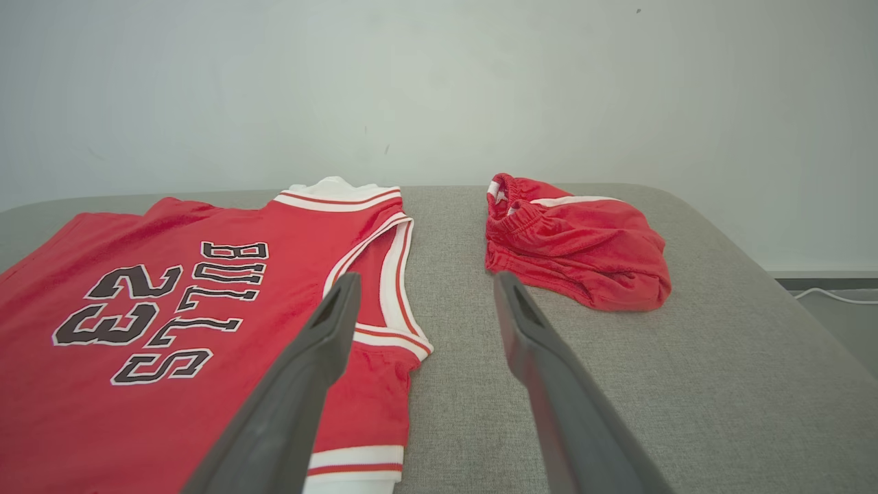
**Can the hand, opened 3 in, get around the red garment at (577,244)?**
Nope.

